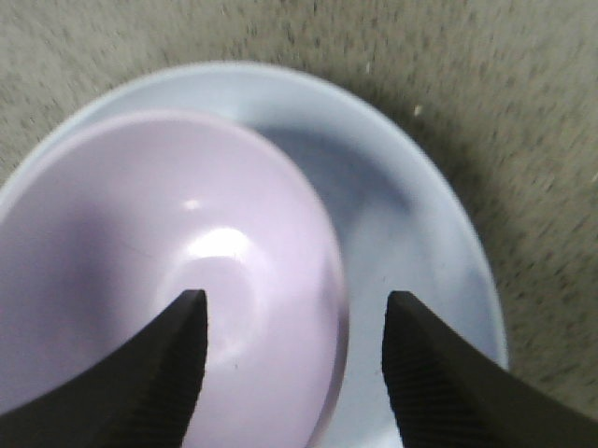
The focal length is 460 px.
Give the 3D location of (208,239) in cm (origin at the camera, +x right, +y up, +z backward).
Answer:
(-3.8, -1.0, -19.1)

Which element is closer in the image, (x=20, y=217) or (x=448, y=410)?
(x=448, y=410)

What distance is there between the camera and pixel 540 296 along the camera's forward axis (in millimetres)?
166

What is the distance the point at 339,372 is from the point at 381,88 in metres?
0.123

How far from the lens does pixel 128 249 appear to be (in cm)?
18.4

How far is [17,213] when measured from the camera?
15.1 cm

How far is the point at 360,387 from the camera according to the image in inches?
6.55

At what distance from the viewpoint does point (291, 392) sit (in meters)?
0.153

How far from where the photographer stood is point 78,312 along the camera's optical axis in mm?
174

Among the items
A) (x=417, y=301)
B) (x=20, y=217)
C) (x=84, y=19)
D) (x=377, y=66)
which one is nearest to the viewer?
(x=417, y=301)

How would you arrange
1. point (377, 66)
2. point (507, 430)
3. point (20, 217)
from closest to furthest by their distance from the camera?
point (507, 430) < point (20, 217) < point (377, 66)

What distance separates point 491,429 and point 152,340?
0.060 metres

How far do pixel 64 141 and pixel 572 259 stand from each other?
0.590 ft

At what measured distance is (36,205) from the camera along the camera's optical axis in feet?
0.508

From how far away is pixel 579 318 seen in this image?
0.532 feet

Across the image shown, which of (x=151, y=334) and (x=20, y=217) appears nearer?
(x=151, y=334)

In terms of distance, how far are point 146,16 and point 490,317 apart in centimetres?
21.3

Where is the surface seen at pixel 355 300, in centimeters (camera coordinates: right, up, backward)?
(2.0, -3.2, -17.2)

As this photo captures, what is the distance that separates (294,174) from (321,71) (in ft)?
0.279

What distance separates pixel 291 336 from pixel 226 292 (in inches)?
1.46

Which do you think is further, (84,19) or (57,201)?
(84,19)

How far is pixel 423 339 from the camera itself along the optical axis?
9.2 centimetres

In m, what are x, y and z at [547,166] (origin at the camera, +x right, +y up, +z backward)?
(0.093, 0.019, -0.175)
